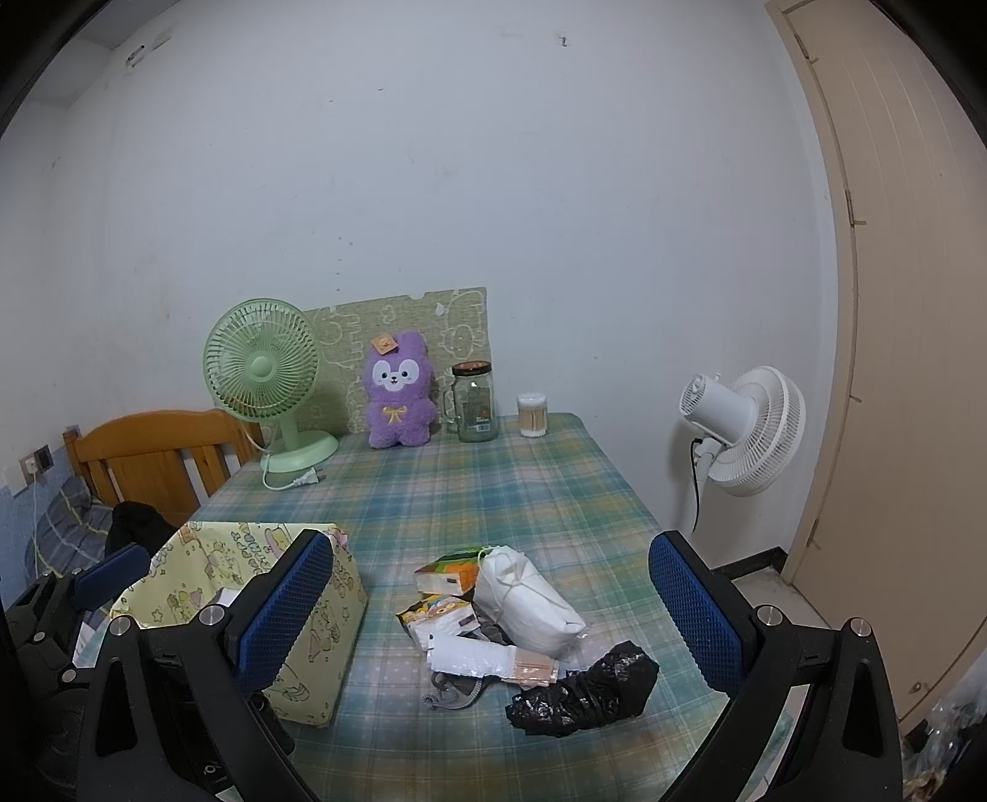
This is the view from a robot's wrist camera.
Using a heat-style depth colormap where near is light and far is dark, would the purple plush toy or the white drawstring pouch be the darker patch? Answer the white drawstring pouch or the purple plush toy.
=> the purple plush toy
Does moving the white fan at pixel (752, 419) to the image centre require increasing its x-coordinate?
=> no
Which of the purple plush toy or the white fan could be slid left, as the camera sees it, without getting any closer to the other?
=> the purple plush toy
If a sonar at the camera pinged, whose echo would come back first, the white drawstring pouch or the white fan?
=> the white drawstring pouch
